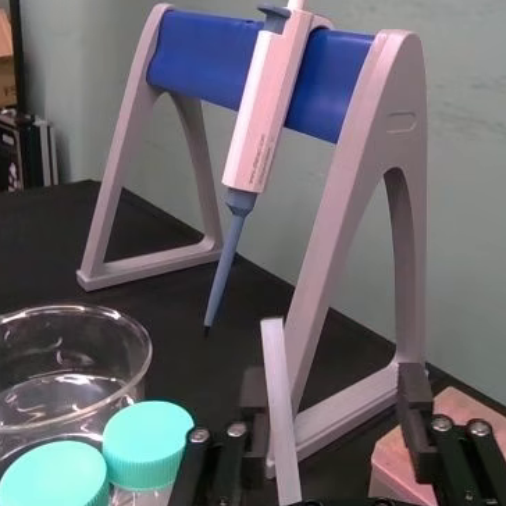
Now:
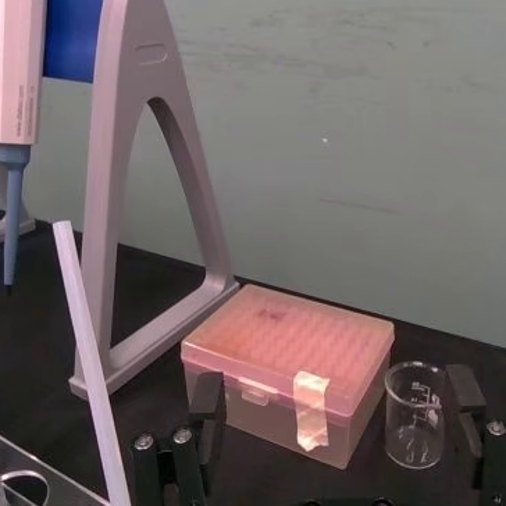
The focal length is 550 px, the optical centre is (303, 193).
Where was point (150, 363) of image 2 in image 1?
[330, 442]
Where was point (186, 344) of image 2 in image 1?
[380, 447]
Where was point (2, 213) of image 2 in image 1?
[202, 238]
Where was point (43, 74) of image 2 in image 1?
[284, 125]
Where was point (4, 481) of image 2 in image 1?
out of view
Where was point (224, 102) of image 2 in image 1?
[428, 161]
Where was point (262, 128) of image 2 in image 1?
[463, 195]
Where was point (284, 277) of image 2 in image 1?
[455, 356]
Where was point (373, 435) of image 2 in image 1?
out of view
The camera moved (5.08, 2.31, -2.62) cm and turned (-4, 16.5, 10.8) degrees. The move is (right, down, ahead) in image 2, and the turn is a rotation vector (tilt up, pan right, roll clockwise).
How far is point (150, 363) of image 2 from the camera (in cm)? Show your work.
Same point in image 1: (330, 442)
Lens distortion: small
Corrected for the turn = (330, 442) rotated by (4, -16.5, -10.8) degrees = (214, 406)
Parallax in x = 214 - 150 = 64 px
Pixels from centre = 214 - 303 = -89 px
Depth = (focal length × move right - pixels from centre × move ahead) / parallax = (550 × 5.08 - (-89) × (-2.62)) / 64 = (2794 - 233.18) / 64 = 2560.82 / 64 = 40.0 cm
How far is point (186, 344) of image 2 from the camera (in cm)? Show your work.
Same point in image 1: (380, 447)
Lens distortion: small
Corrected for the turn = (380, 447) rotated by (4, -16.5, -10.8) degrees = (263, 396)
Parallax in x = 263 - 186 = 77 px
Pixels from centre = 263 - 303 = -40 px
Depth = (focal length × move right - pixels from centre × move ahead) / parallax = (550 × 5.08 - (-40) × (-2.62)) / 77 = (2794 - 104.8) / 77 = 2689.2 / 77 = 34.9 cm
